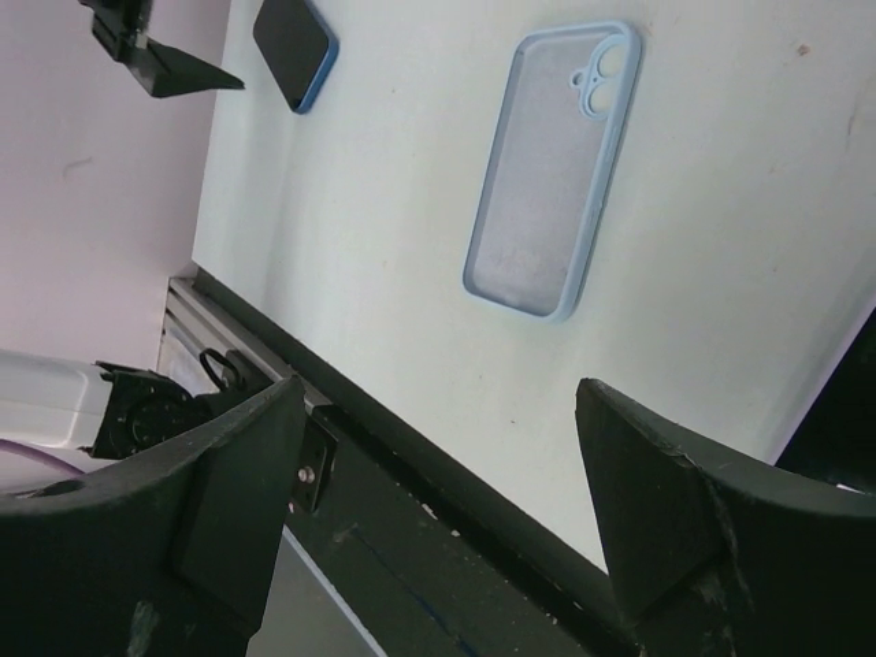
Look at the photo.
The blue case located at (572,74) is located 21.3 cm from the end effector's fingertips.
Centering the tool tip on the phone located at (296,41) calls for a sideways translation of 12.8 cm to the left.
